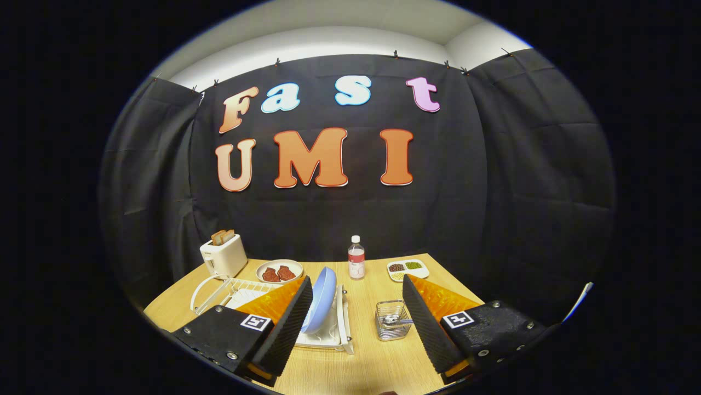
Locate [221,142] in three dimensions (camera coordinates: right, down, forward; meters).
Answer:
(-0.733, -0.389, 0.723)

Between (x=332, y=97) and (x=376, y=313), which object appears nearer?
(x=376, y=313)

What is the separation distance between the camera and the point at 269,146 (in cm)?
74.5

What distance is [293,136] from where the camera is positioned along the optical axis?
0.742 m

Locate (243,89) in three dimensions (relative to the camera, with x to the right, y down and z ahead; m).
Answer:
(-0.660, -0.779, 0.676)

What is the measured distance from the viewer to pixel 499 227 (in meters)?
0.650

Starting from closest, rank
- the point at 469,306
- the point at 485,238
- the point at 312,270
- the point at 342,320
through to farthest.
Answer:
the point at 469,306 < the point at 342,320 < the point at 312,270 < the point at 485,238

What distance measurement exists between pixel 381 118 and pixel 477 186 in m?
0.602

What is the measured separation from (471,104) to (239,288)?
1.403 meters

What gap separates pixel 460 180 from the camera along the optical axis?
75.7 cm

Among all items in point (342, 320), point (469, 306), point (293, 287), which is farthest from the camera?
point (342, 320)

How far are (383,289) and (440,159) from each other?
2.315 ft

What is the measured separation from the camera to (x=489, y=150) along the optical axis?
0.674 metres

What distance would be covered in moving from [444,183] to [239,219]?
1055 mm

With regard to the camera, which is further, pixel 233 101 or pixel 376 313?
pixel 233 101

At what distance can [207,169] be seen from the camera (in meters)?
0.736

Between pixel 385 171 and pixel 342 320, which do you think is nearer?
pixel 342 320

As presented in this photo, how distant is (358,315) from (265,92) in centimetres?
118.2

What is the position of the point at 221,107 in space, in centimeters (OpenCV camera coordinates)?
(-80.5, -67.4, 68.3)

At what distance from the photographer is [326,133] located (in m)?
0.748

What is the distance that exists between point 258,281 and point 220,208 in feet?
1.774

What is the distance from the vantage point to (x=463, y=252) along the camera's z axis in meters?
0.786

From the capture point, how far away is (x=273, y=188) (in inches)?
30.52
